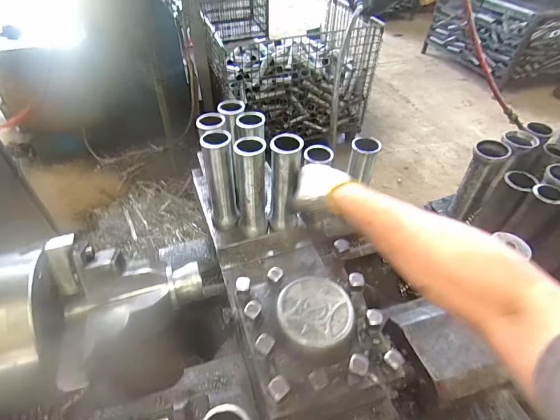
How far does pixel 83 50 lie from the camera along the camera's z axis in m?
1.993

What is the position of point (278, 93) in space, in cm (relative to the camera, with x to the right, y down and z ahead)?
(-1.7, -69.1, 199.6)

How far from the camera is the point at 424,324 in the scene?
1.610 feet

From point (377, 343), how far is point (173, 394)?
1.116 ft

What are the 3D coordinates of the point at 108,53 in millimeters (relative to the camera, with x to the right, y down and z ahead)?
(-1105, -1007, 2039)

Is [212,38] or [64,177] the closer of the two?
[212,38]

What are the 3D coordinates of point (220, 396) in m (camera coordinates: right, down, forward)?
(-0.092, 0.282, 0.499)

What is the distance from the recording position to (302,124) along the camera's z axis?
2156 mm

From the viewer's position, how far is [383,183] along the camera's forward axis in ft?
6.584

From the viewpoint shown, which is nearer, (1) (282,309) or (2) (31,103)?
(1) (282,309)

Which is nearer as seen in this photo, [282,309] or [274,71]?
[282,309]

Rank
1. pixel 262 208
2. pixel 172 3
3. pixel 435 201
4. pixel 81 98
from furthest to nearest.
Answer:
1. pixel 81 98
2. pixel 172 3
3. pixel 435 201
4. pixel 262 208

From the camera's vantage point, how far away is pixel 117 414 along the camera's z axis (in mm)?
489

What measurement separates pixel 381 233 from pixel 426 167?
206.3 centimetres

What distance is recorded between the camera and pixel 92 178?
7.009 feet

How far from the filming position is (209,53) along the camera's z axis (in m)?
2.003

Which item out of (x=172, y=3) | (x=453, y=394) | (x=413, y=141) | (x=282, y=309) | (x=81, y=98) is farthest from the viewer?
(x=413, y=141)

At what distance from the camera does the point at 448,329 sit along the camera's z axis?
1.588ft

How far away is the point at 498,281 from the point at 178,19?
2152mm

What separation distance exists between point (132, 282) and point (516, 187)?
0.652 meters

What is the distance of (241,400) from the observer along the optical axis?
19.21 inches

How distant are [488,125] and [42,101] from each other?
293.3 centimetres

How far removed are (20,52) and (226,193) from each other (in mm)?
2079
